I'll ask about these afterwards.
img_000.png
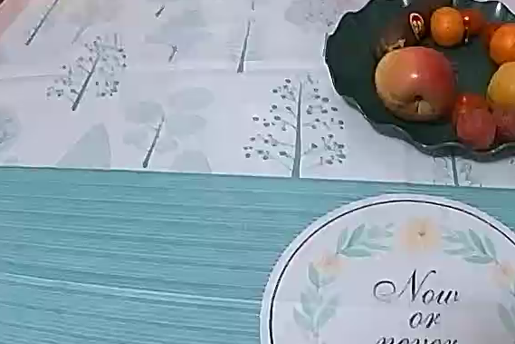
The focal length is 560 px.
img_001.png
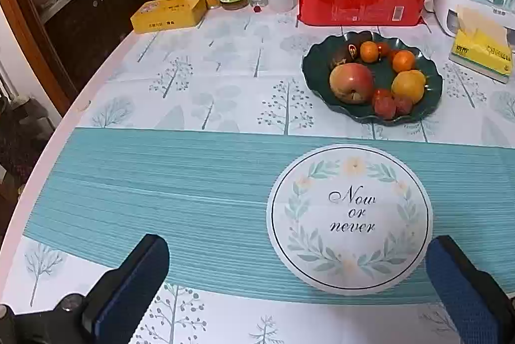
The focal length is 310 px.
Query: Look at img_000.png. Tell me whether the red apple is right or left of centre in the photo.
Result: right
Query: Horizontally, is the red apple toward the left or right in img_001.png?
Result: right
